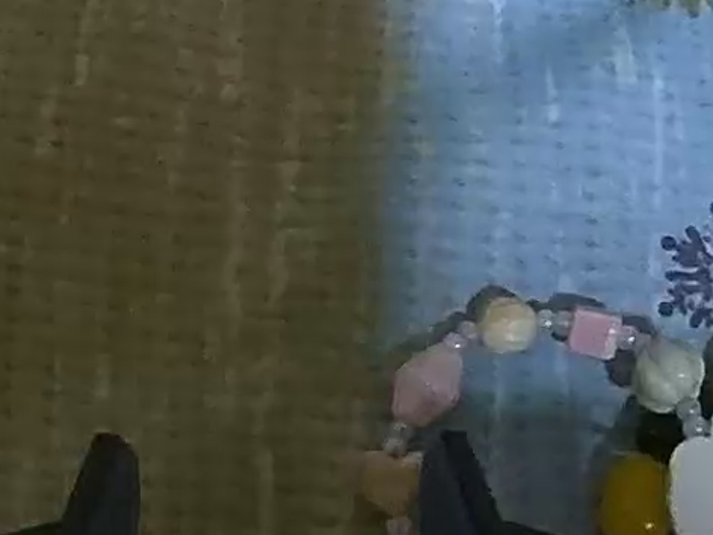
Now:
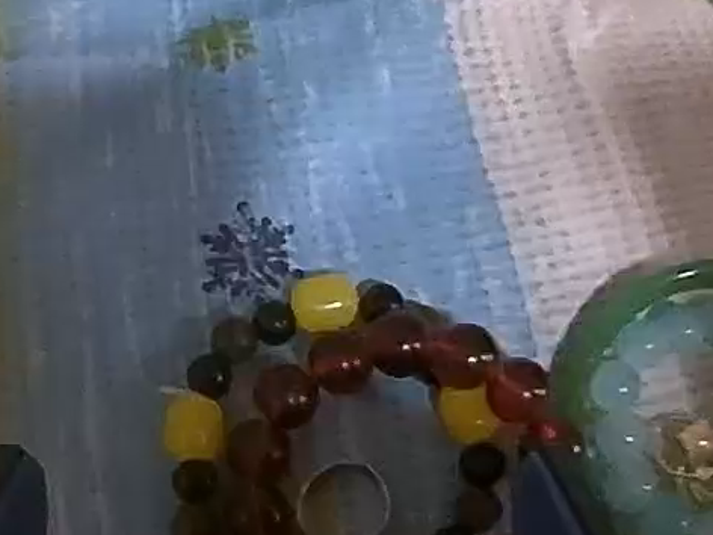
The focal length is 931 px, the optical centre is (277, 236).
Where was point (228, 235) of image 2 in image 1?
[696, 243]
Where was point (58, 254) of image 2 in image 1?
[474, 231]
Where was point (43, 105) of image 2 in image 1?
[450, 10]
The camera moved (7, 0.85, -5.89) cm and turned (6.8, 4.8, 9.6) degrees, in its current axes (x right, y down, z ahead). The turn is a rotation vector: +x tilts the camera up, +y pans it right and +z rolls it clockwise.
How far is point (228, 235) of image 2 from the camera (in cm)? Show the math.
Match in image 1: (696, 243)
Lens distortion: too large to triangulate
Depth ≈ 21.0 cm
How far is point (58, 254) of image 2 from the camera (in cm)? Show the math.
Match in image 1: (474, 231)
Lens distortion: small
Corrected for the turn = (474, 231) rotated by (-6.8, -4.8, -9.6) degrees = (400, 315)
Shift in x = 400 − 58 = 342 px
Pixels from centre = 400 − 277 = 123 px
Depth = (focal length × move right − pixels from centre × move ahead) / shift = (931 × 7 − 123 × (-5.89)) / 342 = (6517 − (-724.47)) / 342 = 7241.47 / 342 = 21.2 cm
